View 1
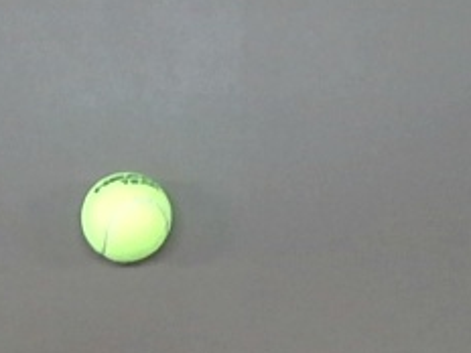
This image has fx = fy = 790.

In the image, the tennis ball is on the left.
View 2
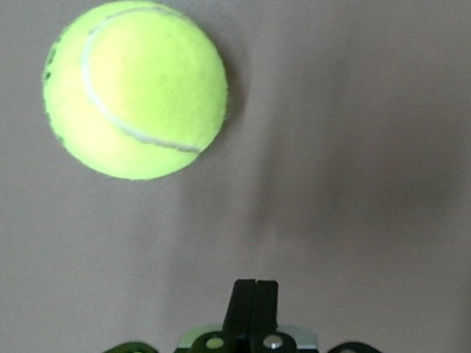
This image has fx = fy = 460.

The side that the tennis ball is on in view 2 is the left.
